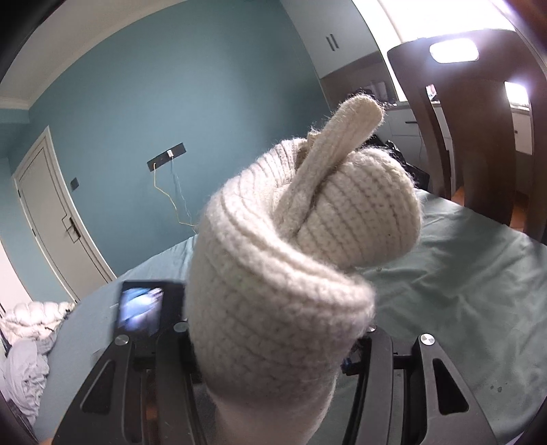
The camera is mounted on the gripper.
Prompt: I'd like the distance from the camera to pixel column 314, row 117.
A) 580.2cm
B) 169.1cm
C) 91.3cm
D) 313.2cm
Response: B

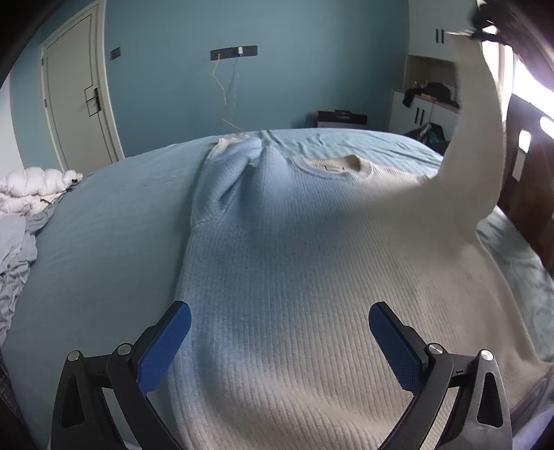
Prompt: I'd like the distance from the camera to pixel column 325, row 154.
A) 61.7cm
B) 32.4cm
C) 17.1cm
Response: A

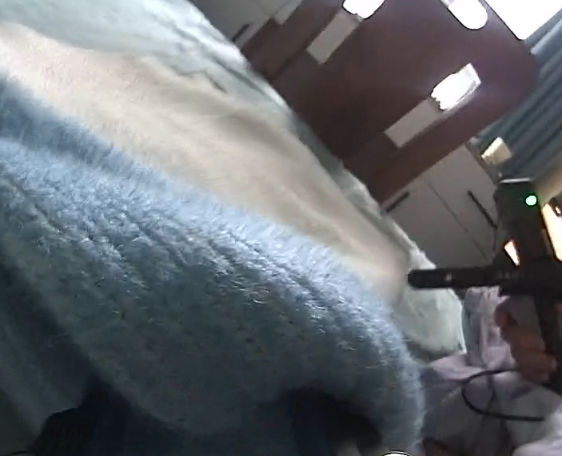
Prompt: I'd like the distance from the camera to pixel column 184, row 231.
A) 6.8cm
B) 10.1cm
Response: B

